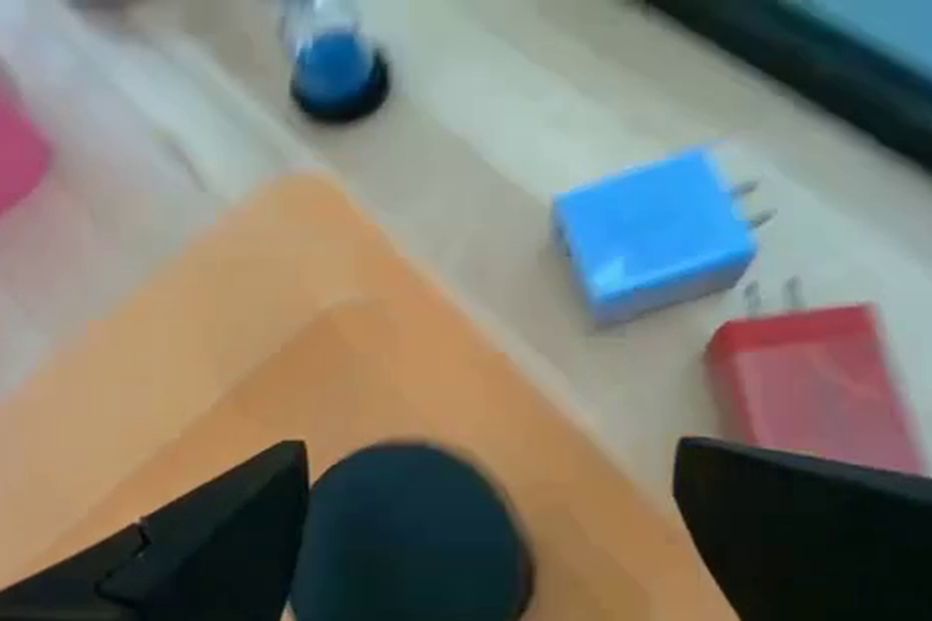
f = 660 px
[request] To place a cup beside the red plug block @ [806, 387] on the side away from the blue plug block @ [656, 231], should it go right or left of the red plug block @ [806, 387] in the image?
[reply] Right.
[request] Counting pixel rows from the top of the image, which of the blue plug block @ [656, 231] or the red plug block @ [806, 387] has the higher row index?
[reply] The red plug block.
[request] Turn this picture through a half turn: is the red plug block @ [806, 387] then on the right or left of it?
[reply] Left.
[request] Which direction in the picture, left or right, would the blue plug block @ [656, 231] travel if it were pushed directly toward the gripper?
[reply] Left.
